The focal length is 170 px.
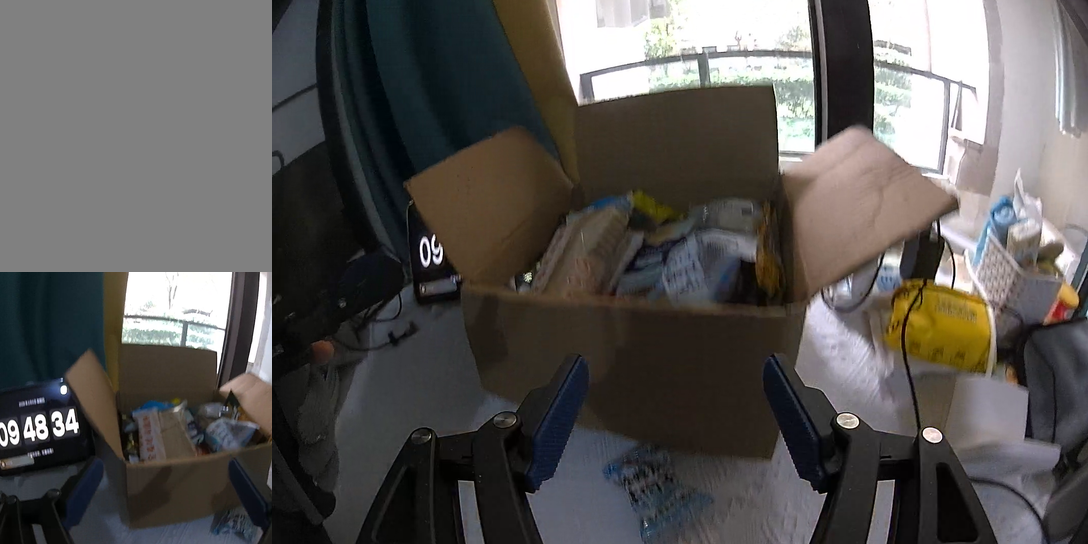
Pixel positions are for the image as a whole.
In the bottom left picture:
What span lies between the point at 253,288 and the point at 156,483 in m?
0.567

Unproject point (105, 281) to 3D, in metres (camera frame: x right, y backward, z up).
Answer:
(-0.068, -0.246, 0.234)

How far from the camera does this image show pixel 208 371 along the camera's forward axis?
414mm

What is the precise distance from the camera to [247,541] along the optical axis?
16.9cm

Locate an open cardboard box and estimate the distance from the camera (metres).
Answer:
(179, 480), 0.195 metres

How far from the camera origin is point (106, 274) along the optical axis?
0.782ft

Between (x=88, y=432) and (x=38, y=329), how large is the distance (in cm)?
24.4

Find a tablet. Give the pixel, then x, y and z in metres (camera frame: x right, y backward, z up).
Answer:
(36,428), at (-0.206, -0.302, -0.039)

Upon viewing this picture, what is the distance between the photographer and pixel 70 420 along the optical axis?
0.332 meters

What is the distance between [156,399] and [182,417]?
0.465 feet

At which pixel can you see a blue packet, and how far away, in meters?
(234, 524), 0.190 meters

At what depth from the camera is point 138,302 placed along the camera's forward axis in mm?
1530

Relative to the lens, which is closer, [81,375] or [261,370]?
[81,375]

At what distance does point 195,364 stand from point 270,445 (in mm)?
273

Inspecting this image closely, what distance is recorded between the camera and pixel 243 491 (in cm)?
7.6

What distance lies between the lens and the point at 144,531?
0.216m

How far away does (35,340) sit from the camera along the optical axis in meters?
0.288

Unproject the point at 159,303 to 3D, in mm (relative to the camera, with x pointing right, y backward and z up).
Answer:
(202, -1529, 1116)

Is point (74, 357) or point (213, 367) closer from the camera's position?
point (74, 357)

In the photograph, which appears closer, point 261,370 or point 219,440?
point 219,440
